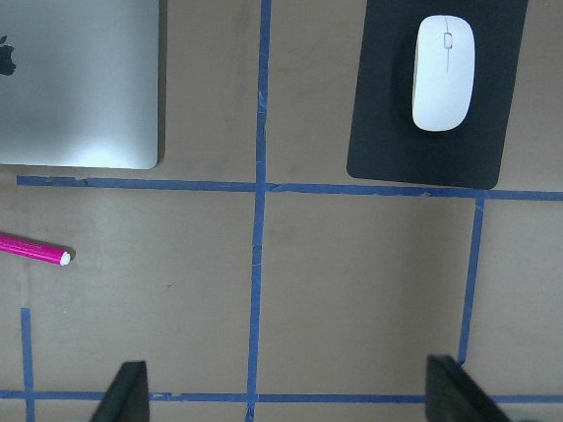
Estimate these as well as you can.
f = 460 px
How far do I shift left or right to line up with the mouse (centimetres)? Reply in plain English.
My estimate is 17.7 centimeters to the right.
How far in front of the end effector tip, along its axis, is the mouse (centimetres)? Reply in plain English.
Still 30.5 centimeters.
